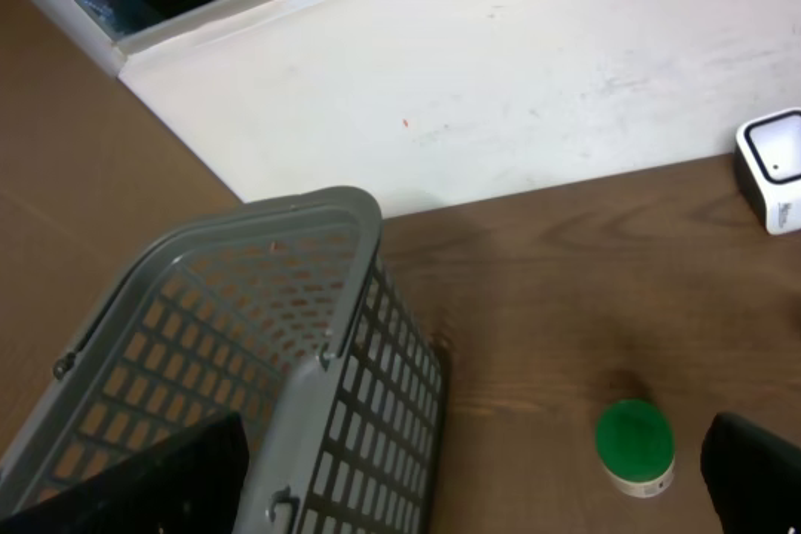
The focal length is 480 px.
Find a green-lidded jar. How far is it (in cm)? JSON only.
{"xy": [634, 430], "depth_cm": 41.6}
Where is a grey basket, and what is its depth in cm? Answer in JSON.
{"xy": [251, 324], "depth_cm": 57.9}
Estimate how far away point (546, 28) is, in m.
0.551
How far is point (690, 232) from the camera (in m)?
0.605
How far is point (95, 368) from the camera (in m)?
0.429
